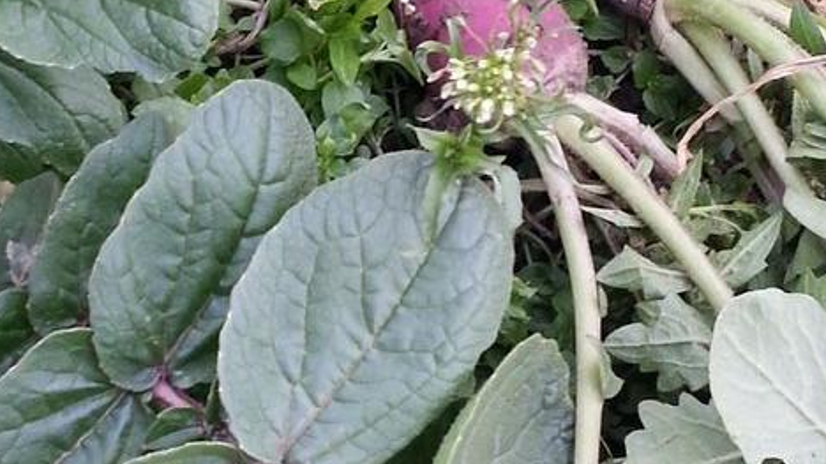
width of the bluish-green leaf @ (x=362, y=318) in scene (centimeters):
6
